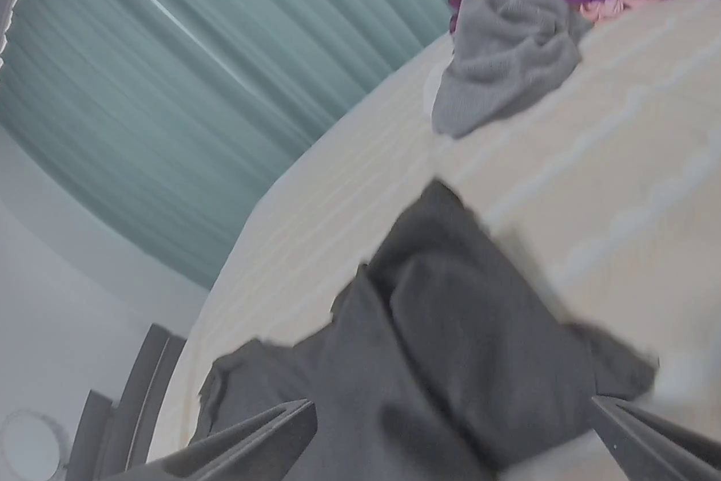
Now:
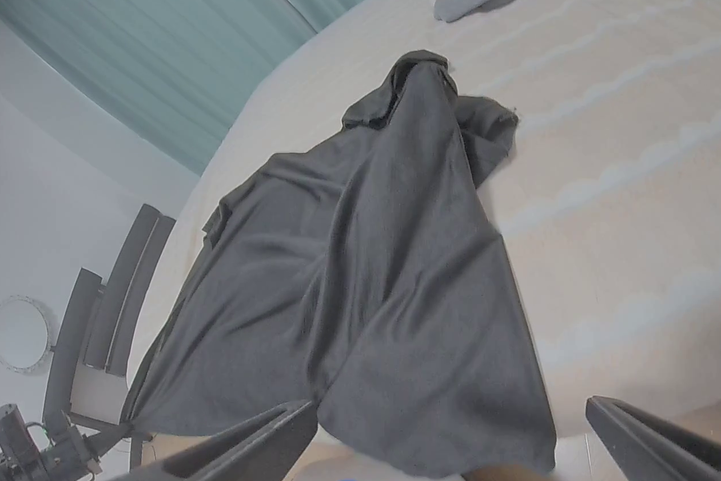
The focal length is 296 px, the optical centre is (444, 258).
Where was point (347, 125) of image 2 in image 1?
[341, 320]
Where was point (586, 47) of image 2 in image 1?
[711, 184]
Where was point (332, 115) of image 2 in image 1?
[321, 285]
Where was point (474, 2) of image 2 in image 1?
[490, 107]
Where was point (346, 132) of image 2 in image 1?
[341, 331]
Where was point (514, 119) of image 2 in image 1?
[648, 380]
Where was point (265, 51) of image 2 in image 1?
[261, 167]
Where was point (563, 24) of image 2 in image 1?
[646, 134]
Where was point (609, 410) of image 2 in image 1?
on the gripper
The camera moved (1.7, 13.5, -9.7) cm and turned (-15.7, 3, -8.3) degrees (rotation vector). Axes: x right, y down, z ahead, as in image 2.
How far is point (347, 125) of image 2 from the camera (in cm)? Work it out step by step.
Same point in image 1: (341, 320)
Lens distortion: too large to triangulate
Depth ~ 33.4 cm
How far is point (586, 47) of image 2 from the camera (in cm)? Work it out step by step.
Same point in image 1: (711, 184)
Lens distortion: too large to triangulate
Depth ~ 21.4 cm
